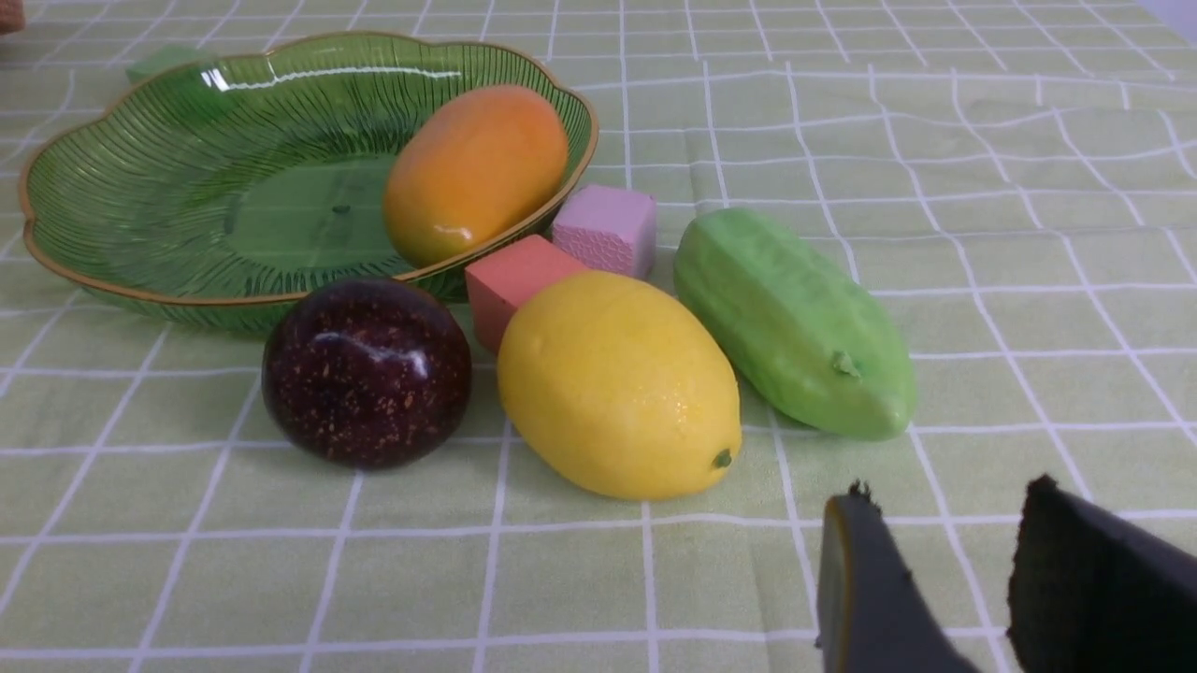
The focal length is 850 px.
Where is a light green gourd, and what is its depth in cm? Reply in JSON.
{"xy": [804, 330], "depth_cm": 29.1}
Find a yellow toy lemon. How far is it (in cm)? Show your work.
Position in the image: (617, 377)
Edge pixels: (530, 300), (715, 484)
Size in pixels = sqrt((715 - 530)^2 + (484 - 300)^2) = 261 px
True size ≈ 8.6 cm
Distance = focal length * true size / size in pixels = 850 * 8.6 / 261 = 28.0 cm
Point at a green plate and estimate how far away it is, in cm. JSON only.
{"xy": [201, 199], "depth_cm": 42.4}
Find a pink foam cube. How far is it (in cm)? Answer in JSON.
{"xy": [604, 225], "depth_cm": 35.1}
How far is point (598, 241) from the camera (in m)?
0.350
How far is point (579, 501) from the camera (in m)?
0.288
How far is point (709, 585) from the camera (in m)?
0.264
